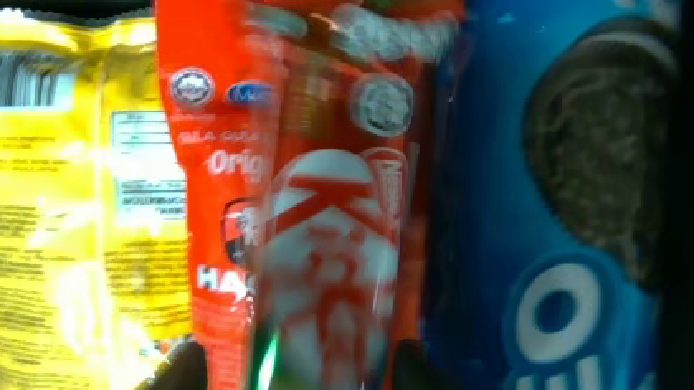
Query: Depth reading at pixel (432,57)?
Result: 0.103 m
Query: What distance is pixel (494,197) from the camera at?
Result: 0.096 m
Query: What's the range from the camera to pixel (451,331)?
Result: 0.102 m
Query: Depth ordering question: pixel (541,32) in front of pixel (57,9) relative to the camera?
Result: Yes
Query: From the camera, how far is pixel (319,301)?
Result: 0.098 m
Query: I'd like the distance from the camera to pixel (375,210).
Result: 0.100 m
